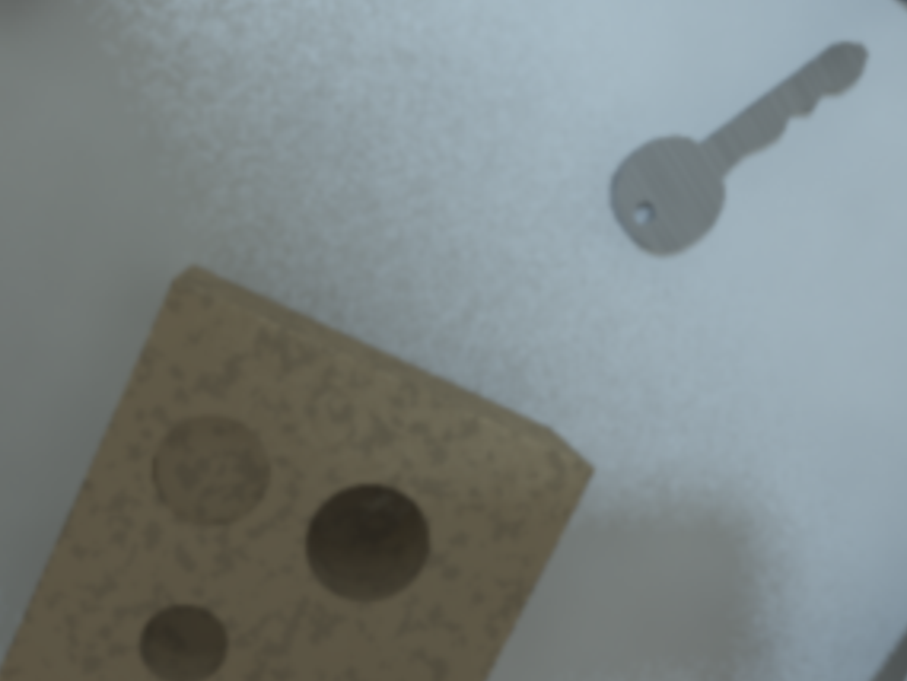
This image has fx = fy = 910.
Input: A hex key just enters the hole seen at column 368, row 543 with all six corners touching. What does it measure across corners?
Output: 19 millimeters
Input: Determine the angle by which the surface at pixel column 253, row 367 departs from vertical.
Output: 90°
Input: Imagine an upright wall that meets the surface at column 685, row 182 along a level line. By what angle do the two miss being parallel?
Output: 90°
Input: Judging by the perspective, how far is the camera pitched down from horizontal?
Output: 77°
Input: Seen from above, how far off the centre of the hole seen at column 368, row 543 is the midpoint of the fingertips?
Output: 36 millimeters
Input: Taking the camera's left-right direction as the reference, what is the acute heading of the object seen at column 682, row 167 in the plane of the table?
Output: 36°
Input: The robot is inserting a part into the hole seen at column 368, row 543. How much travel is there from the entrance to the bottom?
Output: 23 millimeters
